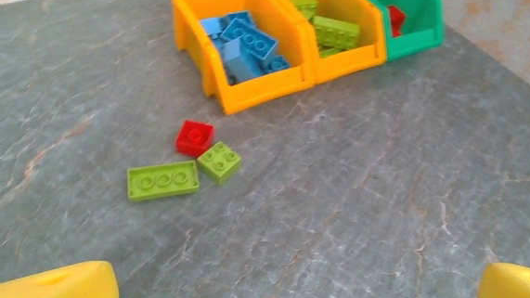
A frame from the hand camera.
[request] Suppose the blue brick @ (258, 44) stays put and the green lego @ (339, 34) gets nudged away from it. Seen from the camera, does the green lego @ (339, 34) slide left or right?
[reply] right
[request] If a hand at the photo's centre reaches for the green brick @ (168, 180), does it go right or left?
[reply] left
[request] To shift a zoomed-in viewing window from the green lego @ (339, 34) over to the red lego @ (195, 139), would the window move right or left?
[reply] left
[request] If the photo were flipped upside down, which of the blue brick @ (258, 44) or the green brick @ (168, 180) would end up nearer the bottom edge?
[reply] the blue brick
